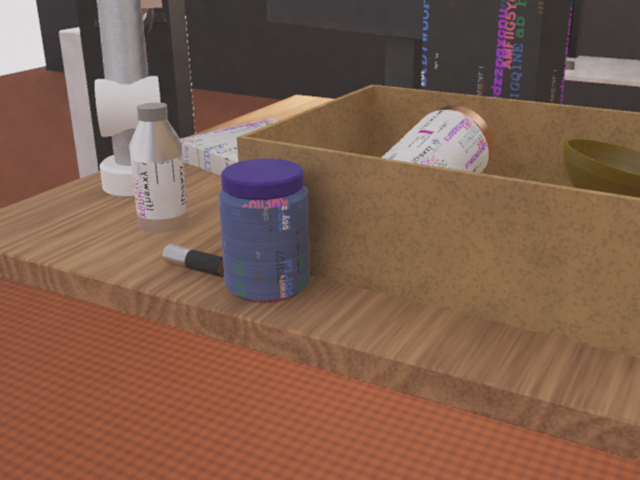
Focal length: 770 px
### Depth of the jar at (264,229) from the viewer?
Estimated at 0.621 meters.

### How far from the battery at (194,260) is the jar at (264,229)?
Roughly 0.112 meters.

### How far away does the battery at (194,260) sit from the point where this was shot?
I'd say 0.705 meters.

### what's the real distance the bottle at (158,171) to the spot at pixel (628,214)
It comes to 0.453 meters.

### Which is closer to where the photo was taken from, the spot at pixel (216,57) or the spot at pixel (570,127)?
Looks like the spot at pixel (570,127).

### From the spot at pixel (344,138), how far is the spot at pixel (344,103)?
It comes to 0.039 meters.

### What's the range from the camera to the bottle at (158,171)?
Maybe 0.778 meters.

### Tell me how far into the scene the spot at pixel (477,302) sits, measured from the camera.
The depth is 0.620 meters.

